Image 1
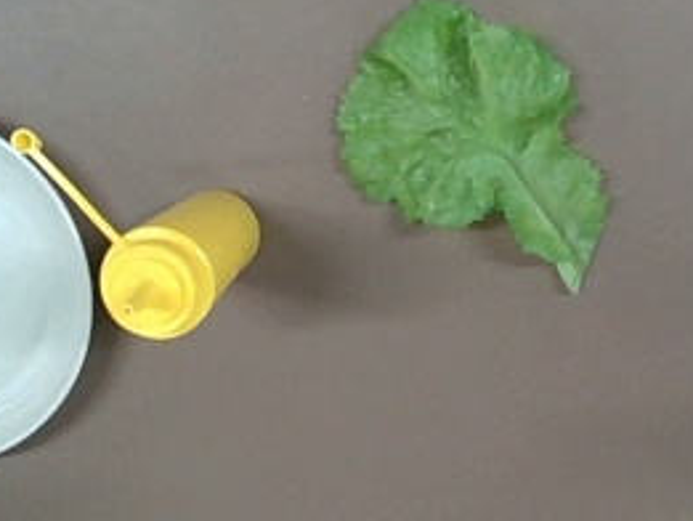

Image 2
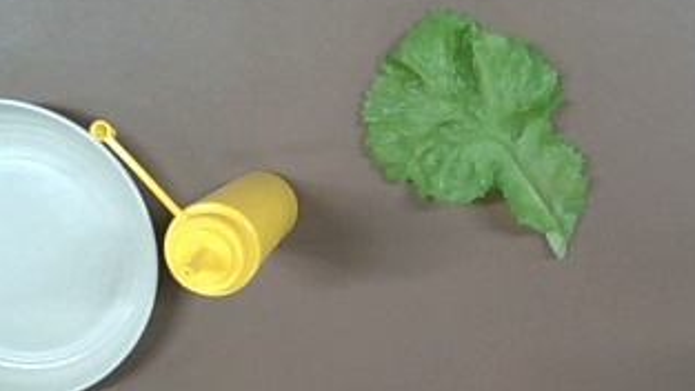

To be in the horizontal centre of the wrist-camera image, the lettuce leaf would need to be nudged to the left.
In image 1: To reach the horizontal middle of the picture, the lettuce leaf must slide left.
